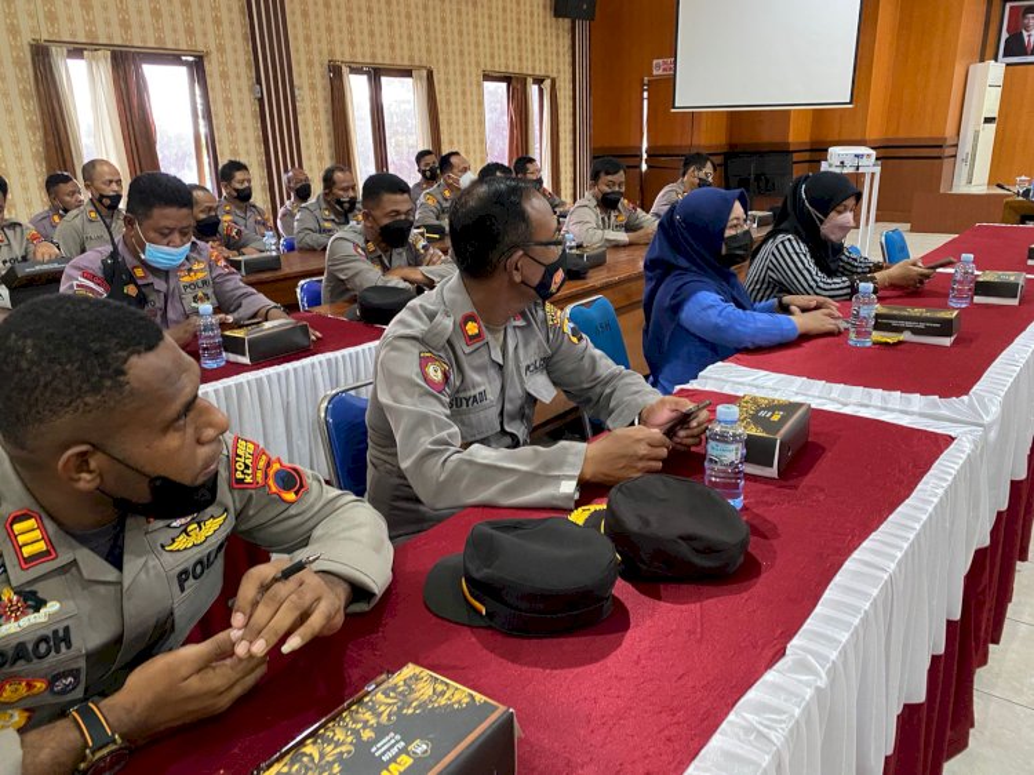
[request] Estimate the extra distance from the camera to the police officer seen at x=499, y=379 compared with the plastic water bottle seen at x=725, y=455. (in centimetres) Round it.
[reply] 27 centimeters.
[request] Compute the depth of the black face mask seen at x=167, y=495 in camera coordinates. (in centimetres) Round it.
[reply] 108 centimeters.
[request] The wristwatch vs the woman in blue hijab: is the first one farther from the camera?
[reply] No.
